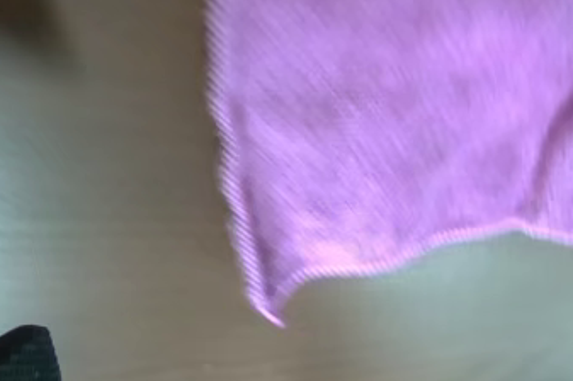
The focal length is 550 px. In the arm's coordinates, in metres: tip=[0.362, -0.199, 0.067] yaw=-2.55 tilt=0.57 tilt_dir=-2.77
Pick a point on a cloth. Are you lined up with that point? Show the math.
Cloth: at (492, 77)
Spot straight below the gripper: (156, 147)
Error right in the image ≈ 0.123 m
Error up in the image ≈ -0.005 m, ignoring height (the point only appears above the landing spot because of the viewpoint)
Image right, in the arm's axes = (cos(yaw), sin(yaw)) = (cos(-2.55), sin(-2.55)) = (-0.830, -0.558)
Image up, in the arm's axes = (-sin(yaw), cos(yaw)) = (0.558, -0.830)
Move = error right × image right + error up × image up = 0.123 × (-0.830, -0.558) + (-0.005) × (0.558, -0.830) = (-0.105, -0.064) m
Target = tip + move = (0.362, -0.199) + (-0.105, -0.064) = (0.257, -0.263) m
Length of the move = √((-0.105)² + (-0.064)²) = 0.123 m
Lined up (within 0.02 m)? 0.123 ≥ 0.02, so no
